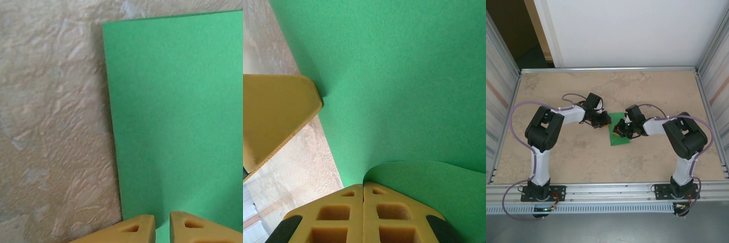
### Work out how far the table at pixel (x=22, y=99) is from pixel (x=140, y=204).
About 4.9cm

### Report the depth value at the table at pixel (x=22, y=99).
About 6.1cm

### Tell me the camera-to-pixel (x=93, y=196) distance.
About 7.7cm

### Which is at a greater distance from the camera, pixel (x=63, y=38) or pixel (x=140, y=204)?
Pixel (x=140, y=204)

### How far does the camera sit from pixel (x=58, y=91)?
About 6.4cm

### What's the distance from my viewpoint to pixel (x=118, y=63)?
About 6.9cm

